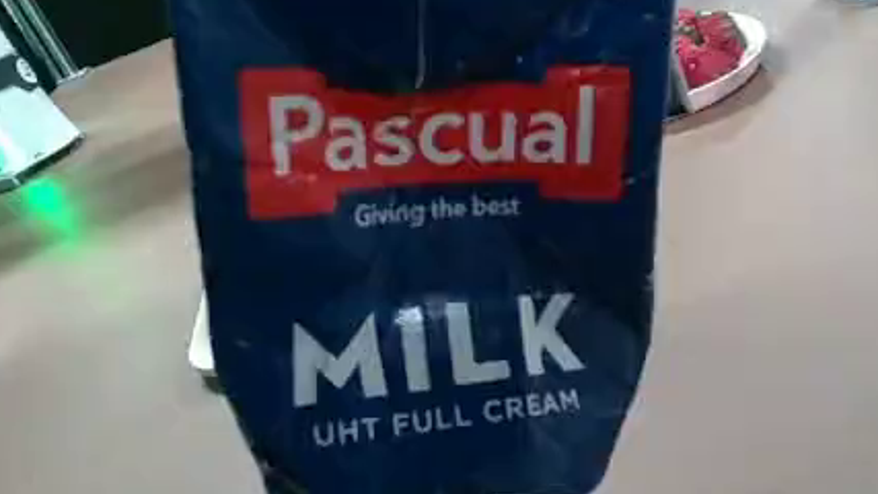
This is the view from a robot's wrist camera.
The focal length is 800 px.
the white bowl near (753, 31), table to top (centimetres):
2
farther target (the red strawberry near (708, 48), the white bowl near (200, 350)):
red strawberry
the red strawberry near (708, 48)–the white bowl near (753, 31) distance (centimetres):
5
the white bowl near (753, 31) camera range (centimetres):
63
